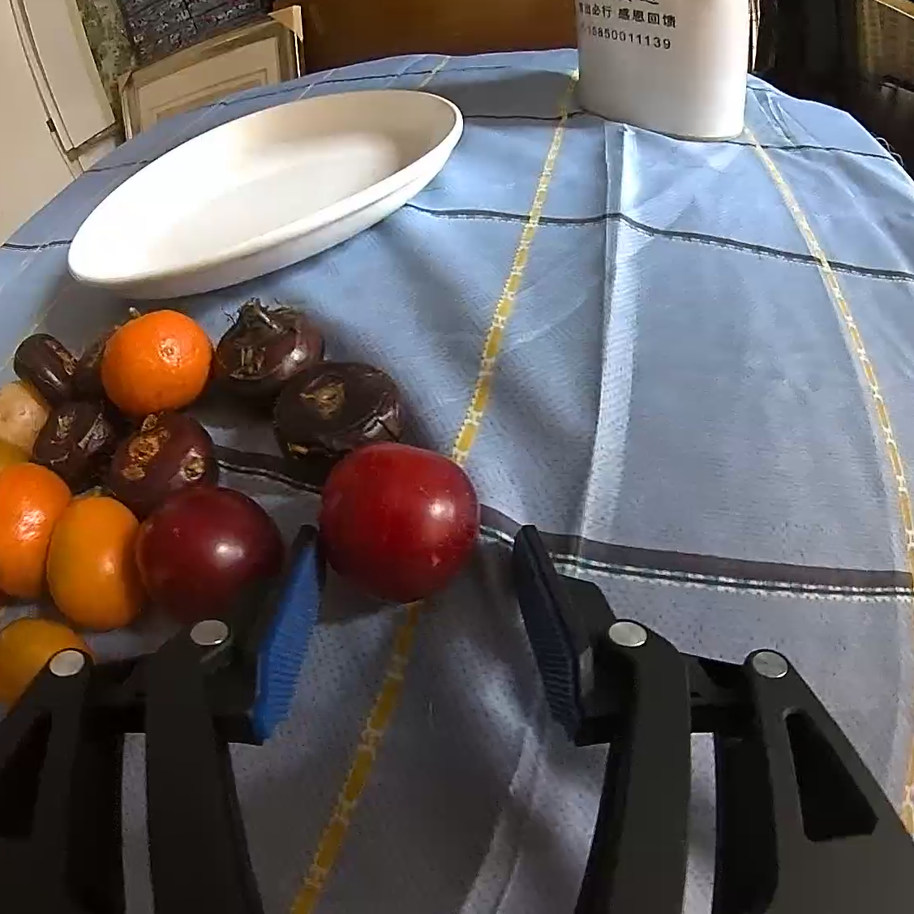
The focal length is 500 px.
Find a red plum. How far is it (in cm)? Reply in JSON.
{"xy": [400, 519], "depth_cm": 10.5}
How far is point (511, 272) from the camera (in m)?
0.202
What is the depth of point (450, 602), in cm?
12.0
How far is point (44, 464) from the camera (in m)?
0.153
